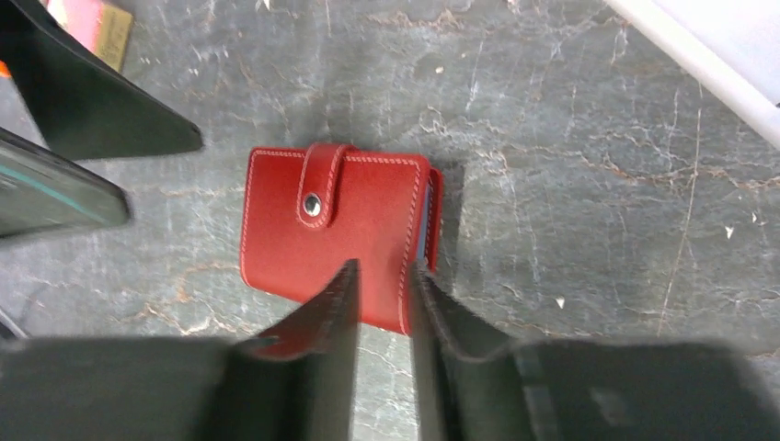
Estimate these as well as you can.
Operator: Fingertips: closer than 3 inches to the card holder at (342, 202)?
Robot: Yes
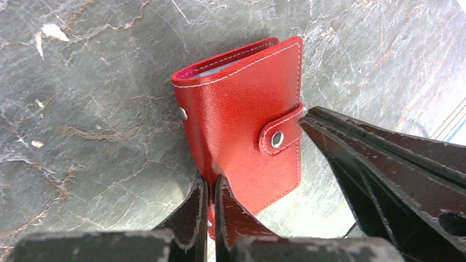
Operator: Fingertips: closer than 3 inches to the card holder at (238, 102)?
Robot: Yes
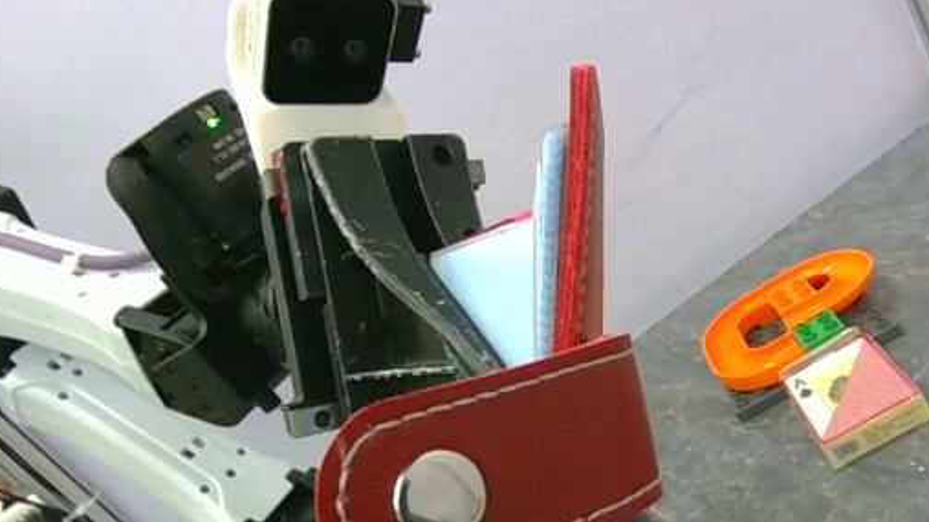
Operator: Fingertips: closer than 6 inches to the red strap at (543, 422)?
Robot: Yes
